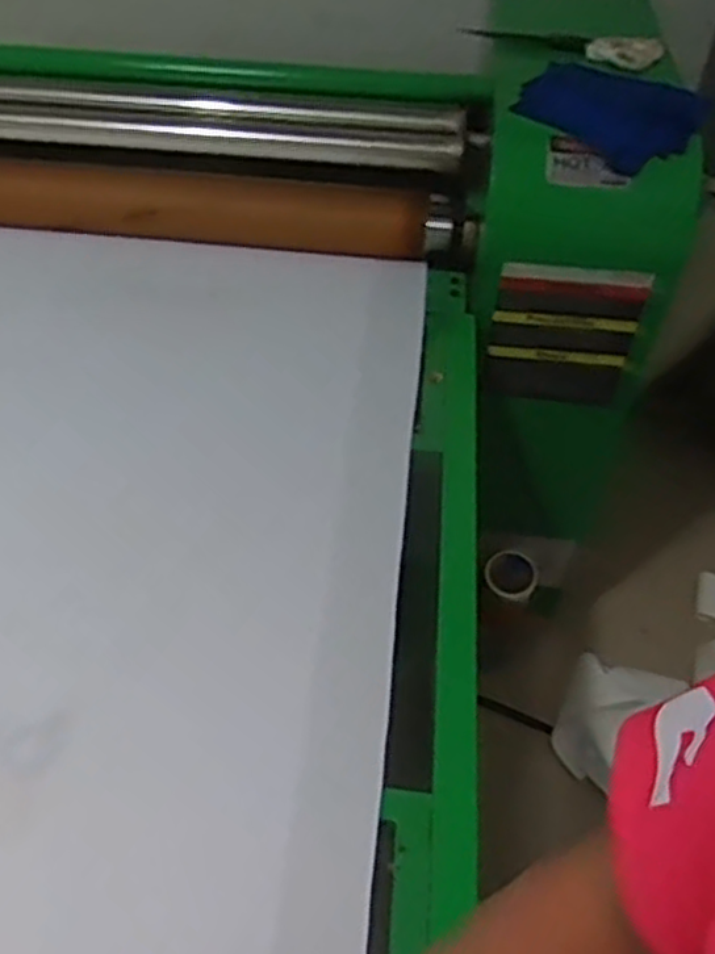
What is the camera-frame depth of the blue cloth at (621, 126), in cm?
125.4
